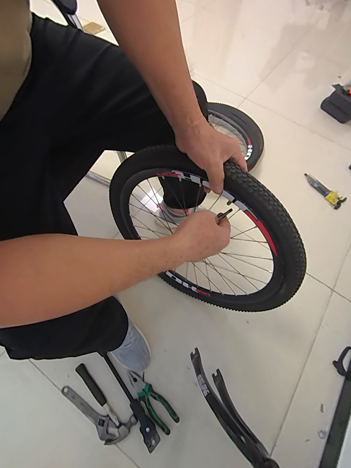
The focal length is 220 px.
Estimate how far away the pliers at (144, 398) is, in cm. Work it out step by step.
Opposite edges: (127, 374), (170, 431)
Physical span parallel to the image plane ≈ 20.4 cm
Span in pixels = √((170 - 127)² + (431 - 374)²) = 71 px
Depth = focal length × physical span / span in pixels = 220 × 20.4 / 71 = 63.2 cm
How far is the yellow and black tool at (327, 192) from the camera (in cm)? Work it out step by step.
Opposite edges: (304, 174), (346, 200)
Physical span parallel to the image plane ≈ 23.0 cm
Span in pixels = √((346 - 304)² + (200 - 174)²) = 49 px
Depth = focal length × physical span / span in pixels = 220 × 23.0 / 49 = 103.3 cm
